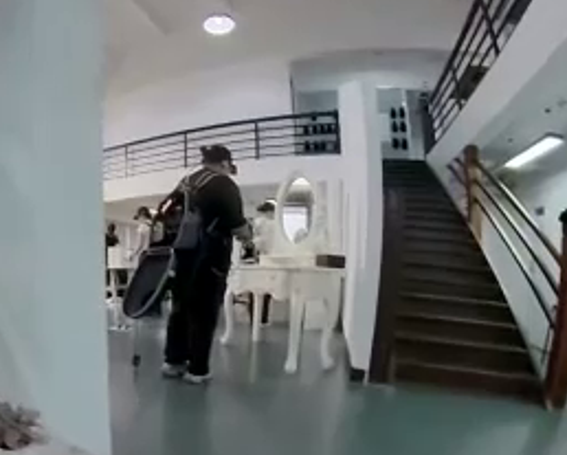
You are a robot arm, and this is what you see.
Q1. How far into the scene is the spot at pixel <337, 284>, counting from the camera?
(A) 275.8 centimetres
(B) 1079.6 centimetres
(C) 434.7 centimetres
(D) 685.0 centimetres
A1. A

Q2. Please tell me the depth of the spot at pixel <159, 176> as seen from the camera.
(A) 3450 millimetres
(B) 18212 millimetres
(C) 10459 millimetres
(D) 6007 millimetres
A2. D

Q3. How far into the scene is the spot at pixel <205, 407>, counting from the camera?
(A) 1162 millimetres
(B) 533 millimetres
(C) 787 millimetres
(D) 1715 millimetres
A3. D

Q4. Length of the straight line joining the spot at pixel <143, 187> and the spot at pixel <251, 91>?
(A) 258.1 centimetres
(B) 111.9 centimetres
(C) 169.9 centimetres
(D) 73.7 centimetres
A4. A

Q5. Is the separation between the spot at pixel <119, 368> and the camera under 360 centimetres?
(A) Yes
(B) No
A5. A

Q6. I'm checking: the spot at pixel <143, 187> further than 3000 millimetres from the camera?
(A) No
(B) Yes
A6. B

